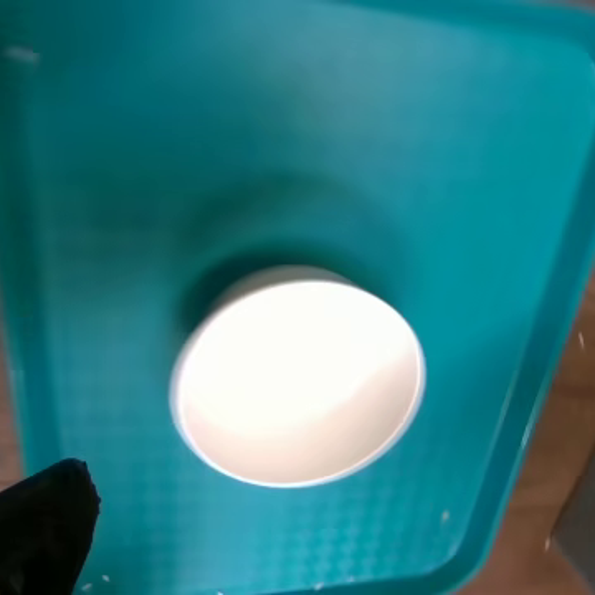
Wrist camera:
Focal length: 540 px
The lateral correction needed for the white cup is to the left.
